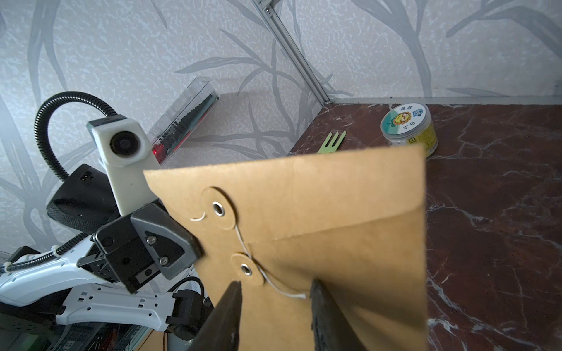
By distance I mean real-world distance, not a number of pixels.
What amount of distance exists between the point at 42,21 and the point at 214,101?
1.348 feet

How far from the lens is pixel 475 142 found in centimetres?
36.7

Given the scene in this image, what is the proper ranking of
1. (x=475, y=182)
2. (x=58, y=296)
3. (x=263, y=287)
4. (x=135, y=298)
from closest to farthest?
(x=263, y=287) → (x=475, y=182) → (x=58, y=296) → (x=135, y=298)

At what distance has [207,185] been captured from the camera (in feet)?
0.338

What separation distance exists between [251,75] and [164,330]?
2.386 ft

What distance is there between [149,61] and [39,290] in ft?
1.782

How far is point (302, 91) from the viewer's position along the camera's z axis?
31.54 inches

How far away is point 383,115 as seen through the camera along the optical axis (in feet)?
1.822

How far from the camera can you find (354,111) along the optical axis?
655 millimetres

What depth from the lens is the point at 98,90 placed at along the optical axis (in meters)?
0.540

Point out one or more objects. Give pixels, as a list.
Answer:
- string (282,291)

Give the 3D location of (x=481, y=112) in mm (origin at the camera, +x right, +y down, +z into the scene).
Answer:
(406, -117, 388)

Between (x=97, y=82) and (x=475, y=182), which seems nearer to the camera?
(x=475, y=182)

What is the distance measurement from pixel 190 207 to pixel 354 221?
9.9 cm

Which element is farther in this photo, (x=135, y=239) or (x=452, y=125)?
(x=452, y=125)

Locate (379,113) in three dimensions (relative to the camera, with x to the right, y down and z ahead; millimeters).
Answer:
(304, -170, 571)

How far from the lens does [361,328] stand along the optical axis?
3.42 inches

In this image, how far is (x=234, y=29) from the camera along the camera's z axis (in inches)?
25.14
